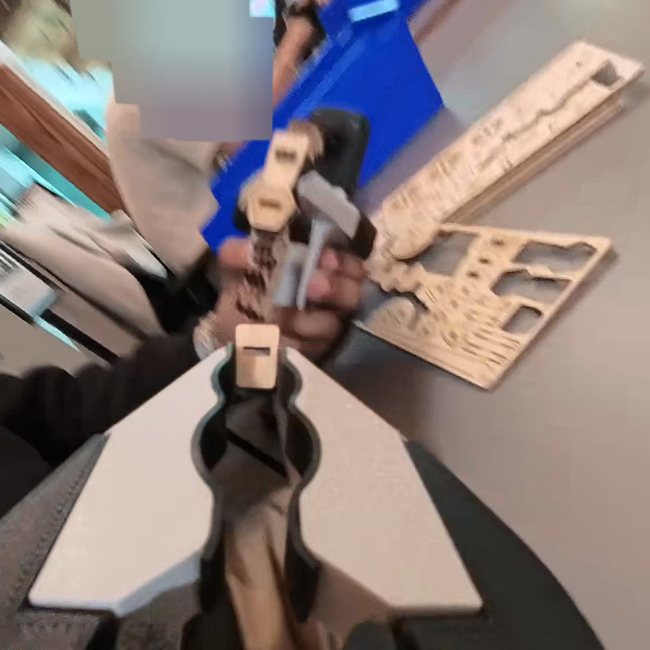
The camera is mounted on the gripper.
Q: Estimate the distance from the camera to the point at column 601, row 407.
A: 19.6 cm
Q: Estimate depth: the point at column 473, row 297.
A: 28.1 cm
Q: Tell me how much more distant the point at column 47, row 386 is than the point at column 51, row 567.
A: 33.4 cm
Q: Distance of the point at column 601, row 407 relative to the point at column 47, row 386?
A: 42.4 cm
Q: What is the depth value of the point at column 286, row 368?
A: 12.1 cm
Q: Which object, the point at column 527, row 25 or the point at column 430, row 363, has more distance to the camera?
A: the point at column 527, row 25
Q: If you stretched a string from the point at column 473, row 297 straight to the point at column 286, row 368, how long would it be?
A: 18.6 cm
